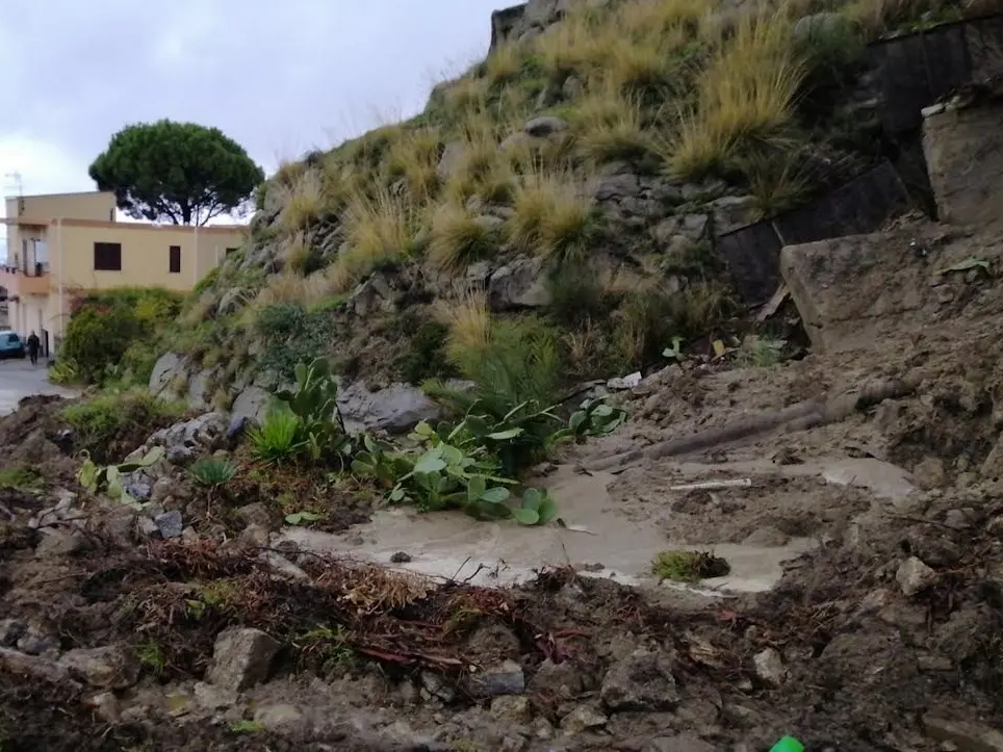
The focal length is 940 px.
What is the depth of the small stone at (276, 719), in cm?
407.4
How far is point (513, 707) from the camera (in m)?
3.976
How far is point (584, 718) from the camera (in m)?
3.842
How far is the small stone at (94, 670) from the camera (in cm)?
456.6
